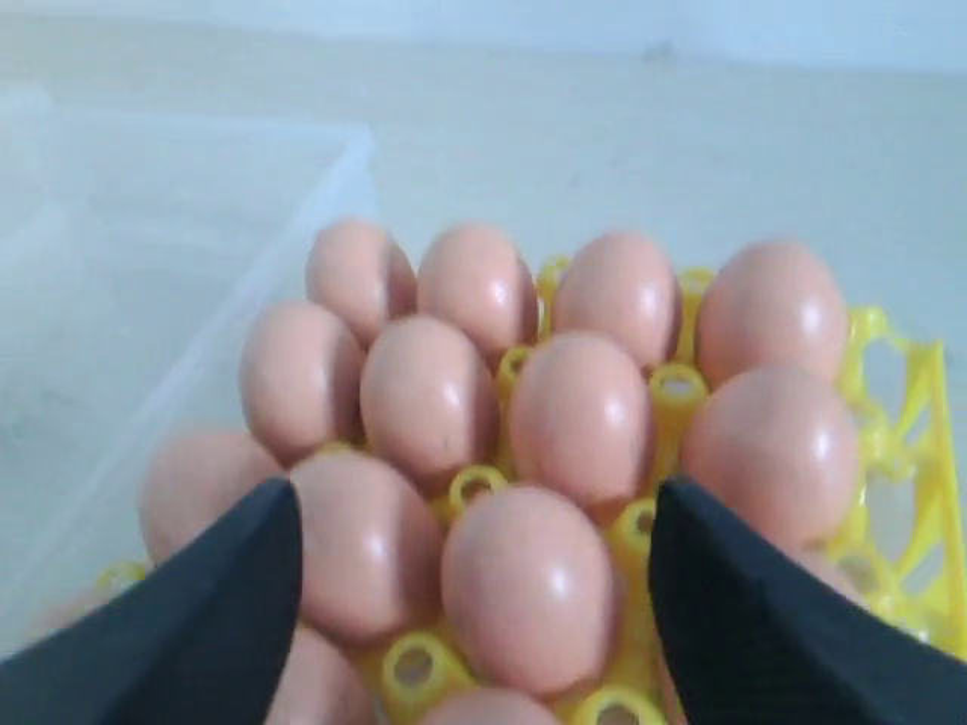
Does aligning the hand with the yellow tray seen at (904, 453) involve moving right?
Yes

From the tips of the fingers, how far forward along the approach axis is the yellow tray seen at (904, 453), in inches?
3.6

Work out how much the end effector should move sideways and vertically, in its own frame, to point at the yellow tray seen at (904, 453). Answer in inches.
right 5.0, then down 1.6

